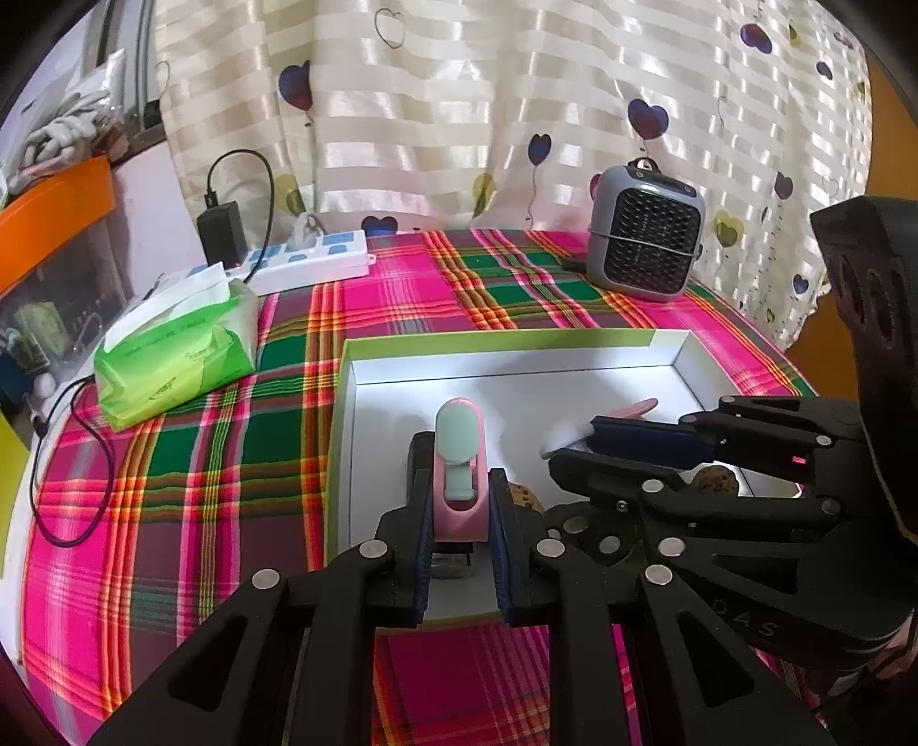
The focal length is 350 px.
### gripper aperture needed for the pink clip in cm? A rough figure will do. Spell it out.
two centimetres

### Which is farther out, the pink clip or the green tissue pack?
the green tissue pack

